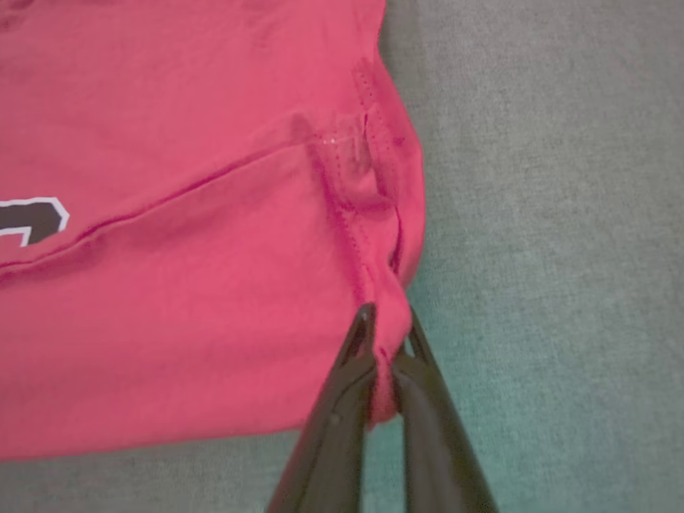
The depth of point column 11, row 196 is 6.3 in.
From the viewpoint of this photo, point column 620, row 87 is 6.3 in away.
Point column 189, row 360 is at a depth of 5.1 in.
